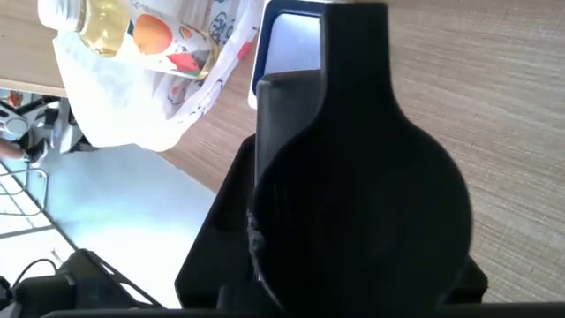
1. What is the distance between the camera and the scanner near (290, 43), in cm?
25.6 centimeters
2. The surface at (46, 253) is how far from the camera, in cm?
220.6 centimeters
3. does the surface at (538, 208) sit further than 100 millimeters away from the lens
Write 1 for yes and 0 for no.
1
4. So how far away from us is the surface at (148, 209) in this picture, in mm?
1745 millimeters
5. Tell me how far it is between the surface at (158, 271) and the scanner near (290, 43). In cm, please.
177.9 centimeters
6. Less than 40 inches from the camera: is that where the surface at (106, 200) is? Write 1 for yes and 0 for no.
0
